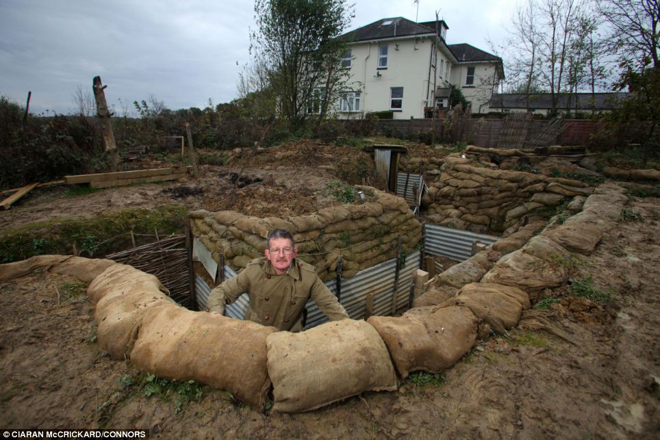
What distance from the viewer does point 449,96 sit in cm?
2072

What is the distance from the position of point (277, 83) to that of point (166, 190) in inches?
274

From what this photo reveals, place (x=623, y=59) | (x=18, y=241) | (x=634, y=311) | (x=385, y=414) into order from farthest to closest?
(x=623, y=59) → (x=18, y=241) → (x=634, y=311) → (x=385, y=414)

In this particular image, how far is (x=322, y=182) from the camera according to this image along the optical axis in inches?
253

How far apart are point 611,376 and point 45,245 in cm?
579

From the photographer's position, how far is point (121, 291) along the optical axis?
7.46 ft

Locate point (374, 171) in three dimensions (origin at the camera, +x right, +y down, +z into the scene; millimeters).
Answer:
(1410, -1552, 9375)

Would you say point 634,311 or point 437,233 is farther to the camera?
point 437,233

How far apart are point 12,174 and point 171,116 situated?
8.63 metres

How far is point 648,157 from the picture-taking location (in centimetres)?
750

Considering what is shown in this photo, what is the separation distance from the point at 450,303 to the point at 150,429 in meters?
2.01

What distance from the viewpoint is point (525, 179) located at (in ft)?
21.5

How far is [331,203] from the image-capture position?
17.3 feet

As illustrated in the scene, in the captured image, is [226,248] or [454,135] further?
[454,135]

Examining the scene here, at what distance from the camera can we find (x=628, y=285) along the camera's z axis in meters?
2.53

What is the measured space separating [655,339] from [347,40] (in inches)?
496

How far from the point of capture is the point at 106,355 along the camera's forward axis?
1846 mm

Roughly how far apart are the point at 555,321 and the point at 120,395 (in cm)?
281

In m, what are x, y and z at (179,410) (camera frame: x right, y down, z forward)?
(-0.76, 0.96, 1.49)

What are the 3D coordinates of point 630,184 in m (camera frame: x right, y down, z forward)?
(6.58, -0.78, 6.42)

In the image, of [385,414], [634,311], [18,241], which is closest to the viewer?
[385,414]

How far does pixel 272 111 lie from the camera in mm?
11844

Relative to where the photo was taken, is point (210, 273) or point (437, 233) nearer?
point (210, 273)
